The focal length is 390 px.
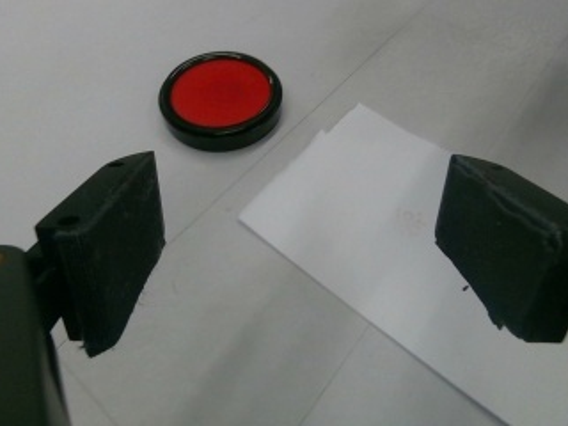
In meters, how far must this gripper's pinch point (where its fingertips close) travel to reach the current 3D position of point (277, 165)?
0.098

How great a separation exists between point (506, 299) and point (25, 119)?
0.250 m

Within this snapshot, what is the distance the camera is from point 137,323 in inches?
6.26

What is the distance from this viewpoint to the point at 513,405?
0.146 m

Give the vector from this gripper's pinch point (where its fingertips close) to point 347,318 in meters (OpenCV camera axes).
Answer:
(0.024, 0.049, 0.055)

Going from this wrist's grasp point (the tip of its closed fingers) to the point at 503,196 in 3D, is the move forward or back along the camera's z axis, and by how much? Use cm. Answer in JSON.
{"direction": "back", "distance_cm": 3.7}

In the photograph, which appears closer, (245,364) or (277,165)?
(245,364)

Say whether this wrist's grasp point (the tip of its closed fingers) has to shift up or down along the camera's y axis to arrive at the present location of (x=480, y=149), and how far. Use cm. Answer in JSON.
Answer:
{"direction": "up", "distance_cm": 3.0}

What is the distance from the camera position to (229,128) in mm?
200

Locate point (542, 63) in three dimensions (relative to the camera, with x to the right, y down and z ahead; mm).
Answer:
(168, -97, 252)

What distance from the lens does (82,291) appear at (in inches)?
2.76

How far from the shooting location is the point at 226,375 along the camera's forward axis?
0.490 feet

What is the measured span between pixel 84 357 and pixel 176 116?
124mm

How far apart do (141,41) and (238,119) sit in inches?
4.36

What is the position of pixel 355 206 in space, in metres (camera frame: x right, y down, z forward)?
(0.035, -0.003, 0.191)

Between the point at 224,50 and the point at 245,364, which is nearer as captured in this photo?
the point at 245,364

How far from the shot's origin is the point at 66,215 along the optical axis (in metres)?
0.072

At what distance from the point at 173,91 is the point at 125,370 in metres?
0.146

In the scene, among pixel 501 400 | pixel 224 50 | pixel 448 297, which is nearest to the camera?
pixel 501 400

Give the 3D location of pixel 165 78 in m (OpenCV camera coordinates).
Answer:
(-0.068, -0.077, 0.218)

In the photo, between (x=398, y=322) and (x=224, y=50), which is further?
(x=224, y=50)

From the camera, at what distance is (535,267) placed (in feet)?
0.208

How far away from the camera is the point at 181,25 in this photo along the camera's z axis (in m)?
0.266

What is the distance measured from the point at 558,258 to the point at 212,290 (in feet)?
0.437

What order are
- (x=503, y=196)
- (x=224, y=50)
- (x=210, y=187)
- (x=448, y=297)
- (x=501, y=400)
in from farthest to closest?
(x=224, y=50), (x=210, y=187), (x=448, y=297), (x=501, y=400), (x=503, y=196)

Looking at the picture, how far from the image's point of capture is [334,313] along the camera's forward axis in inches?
6.43

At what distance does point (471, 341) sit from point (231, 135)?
5.70 inches
